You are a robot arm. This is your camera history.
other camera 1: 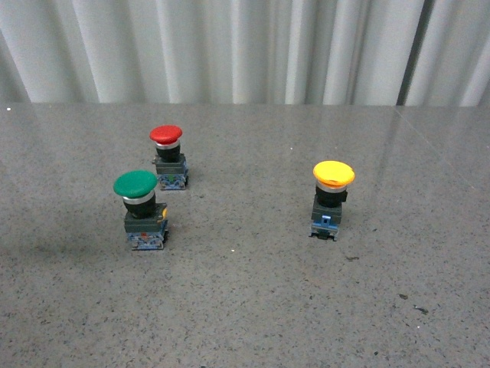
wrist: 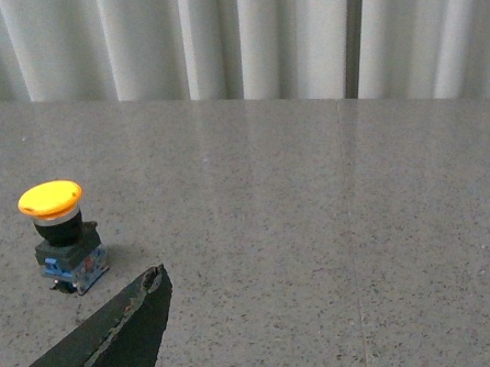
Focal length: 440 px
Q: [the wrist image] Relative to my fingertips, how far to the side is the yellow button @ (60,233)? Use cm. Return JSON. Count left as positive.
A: {"left_cm": 16.8}
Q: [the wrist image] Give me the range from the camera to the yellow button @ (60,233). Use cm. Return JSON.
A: {"estimate_cm": 29.1}
